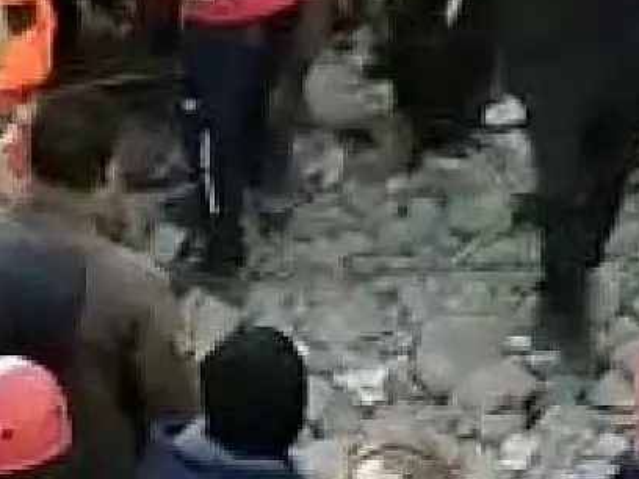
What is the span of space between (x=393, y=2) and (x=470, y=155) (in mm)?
617

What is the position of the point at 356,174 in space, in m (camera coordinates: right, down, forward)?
(0.13, -0.23, 8.67)

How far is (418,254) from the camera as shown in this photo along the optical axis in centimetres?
821

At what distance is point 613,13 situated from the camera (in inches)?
276

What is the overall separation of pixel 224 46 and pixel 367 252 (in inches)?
40.8

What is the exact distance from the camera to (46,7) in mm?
7002

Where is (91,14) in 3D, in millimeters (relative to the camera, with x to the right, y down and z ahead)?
(-844, -832, 8928)

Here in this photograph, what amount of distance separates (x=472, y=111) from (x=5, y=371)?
4.71 metres

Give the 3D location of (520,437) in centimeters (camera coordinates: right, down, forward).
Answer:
(60, 59, 724)

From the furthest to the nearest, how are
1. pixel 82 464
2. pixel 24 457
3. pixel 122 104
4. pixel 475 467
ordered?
1. pixel 122 104
2. pixel 475 467
3. pixel 82 464
4. pixel 24 457

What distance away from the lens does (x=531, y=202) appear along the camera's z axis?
8.29m

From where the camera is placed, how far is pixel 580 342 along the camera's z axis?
751 centimetres

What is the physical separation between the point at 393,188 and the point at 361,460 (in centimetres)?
458

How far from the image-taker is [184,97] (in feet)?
25.6

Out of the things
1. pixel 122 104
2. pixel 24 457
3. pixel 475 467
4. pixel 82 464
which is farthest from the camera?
pixel 122 104

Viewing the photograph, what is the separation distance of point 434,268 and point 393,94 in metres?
1.04

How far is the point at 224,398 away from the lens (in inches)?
176

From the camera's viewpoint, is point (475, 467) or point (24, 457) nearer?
point (24, 457)

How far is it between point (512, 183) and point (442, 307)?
78 cm

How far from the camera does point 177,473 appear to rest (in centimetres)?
453

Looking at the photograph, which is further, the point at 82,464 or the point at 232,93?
the point at 232,93

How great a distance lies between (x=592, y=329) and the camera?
760 cm

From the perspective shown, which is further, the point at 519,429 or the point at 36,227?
the point at 519,429
